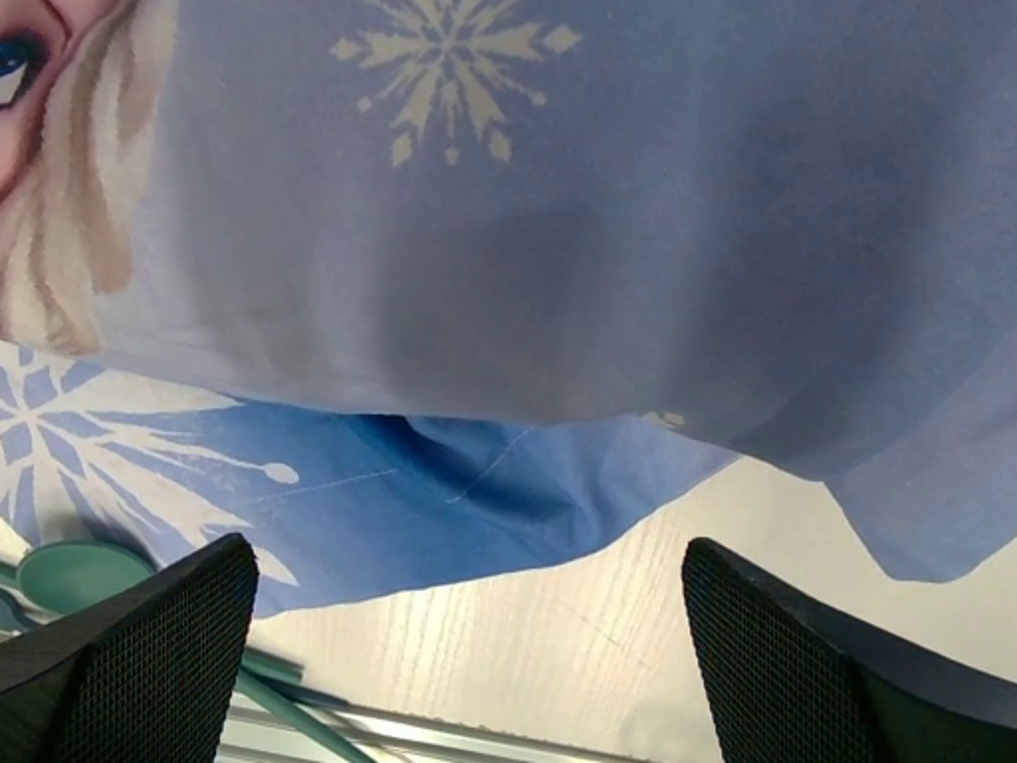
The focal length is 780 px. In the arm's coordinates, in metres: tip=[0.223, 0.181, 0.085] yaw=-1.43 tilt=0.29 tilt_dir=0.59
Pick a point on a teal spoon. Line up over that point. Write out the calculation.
Teal spoon: at (64, 577)
Where the gripper would land: (504, 362)
Gap right in the picture: about -0.149 m
Gap up in the picture: about -0.088 m
Picture right, in the arm's axes = (cos(yaw), sin(yaw)) = (cos(-1.43), sin(-1.43)) = (0.140, -0.990)
Picture up, in the arm's axes = (-sin(yaw), cos(yaw)) = (0.990, 0.140)
Move = gap right * picture right + gap up * picture up = -0.149 * (0.140, -0.990) + (-0.088) * (0.990, 0.140) = (-0.108, 0.135) m
Goal = tip + move = (0.223, 0.181) + (-0.108, 0.135) = (0.115, 0.316) m
Distance to move = sqrt((-0.108)^2 + 0.135^2) = 0.173 m
Already lined up (within 0.02 m)? 0.173 >= 0.02, so no
